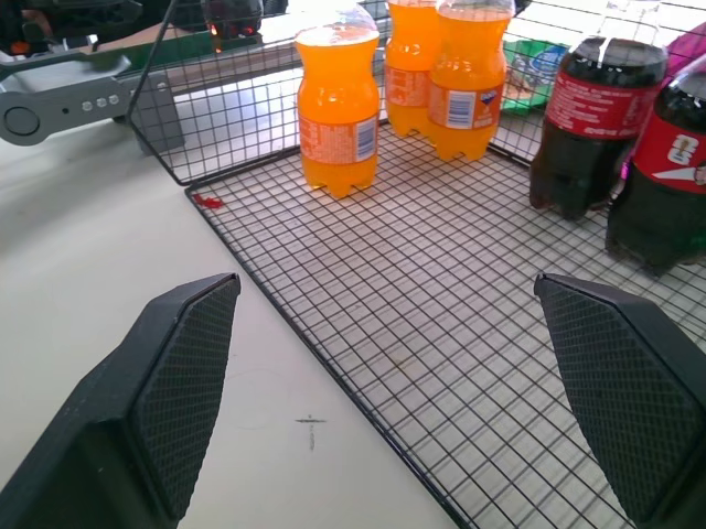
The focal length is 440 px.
What's the distance to the spot at pixel column 61, row 106 from the camera position (cm)?
Answer: 35.1 centimetres
Looking at this photo, what's the depth of the grid floor seen at column 441, row 320 (cm)? Don't guess: give "N/A" if it isn't shown.
Answer: 26.3 centimetres
